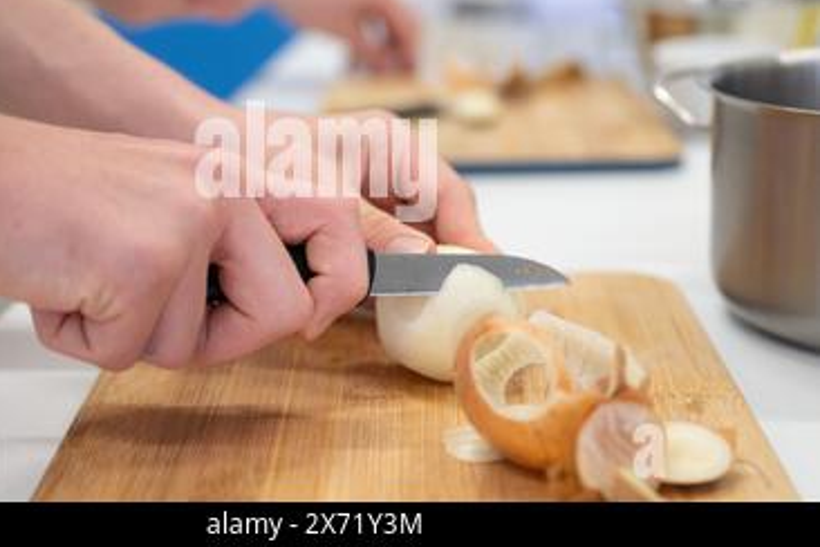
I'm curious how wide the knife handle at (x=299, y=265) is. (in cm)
about 1.8 cm

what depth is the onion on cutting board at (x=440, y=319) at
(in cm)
about 112.5 cm

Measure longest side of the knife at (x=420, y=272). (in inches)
about 7.1 in

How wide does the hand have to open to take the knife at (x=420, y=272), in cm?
about 2.1 cm

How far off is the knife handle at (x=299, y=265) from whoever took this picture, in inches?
about 43.3 in

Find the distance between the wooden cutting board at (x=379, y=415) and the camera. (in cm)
about 110.0 cm

